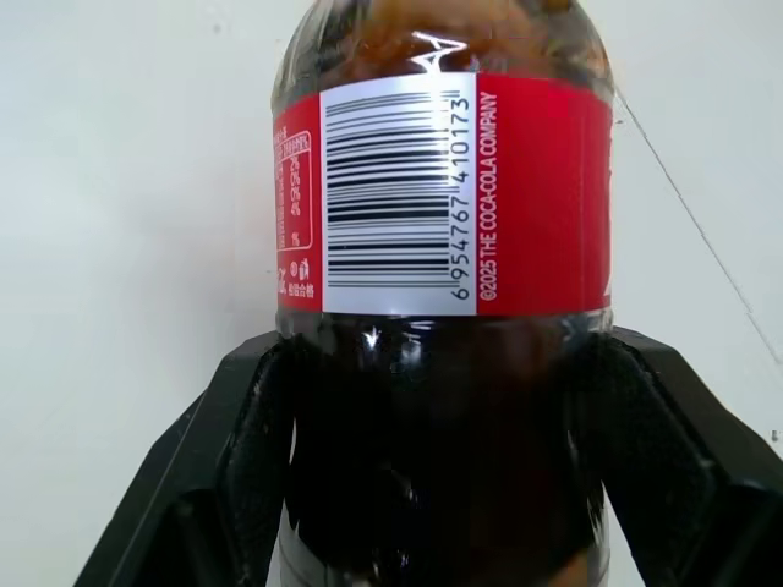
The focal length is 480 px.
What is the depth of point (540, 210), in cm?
6.8
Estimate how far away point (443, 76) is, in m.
0.066
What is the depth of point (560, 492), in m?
0.074
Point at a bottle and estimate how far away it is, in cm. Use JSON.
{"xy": [444, 125], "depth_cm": 6.6}
